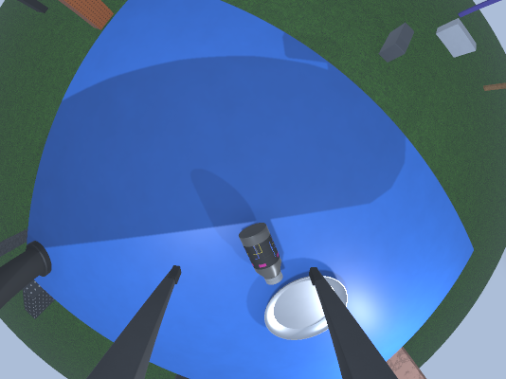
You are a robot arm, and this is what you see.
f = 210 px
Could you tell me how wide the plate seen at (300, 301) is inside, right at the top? 17 centimetres
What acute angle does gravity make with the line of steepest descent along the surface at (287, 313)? 90°
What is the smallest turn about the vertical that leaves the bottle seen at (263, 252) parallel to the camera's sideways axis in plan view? 67°
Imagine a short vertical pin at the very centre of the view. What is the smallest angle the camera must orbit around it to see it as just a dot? 11°
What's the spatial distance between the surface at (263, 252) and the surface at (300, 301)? 16 centimetres
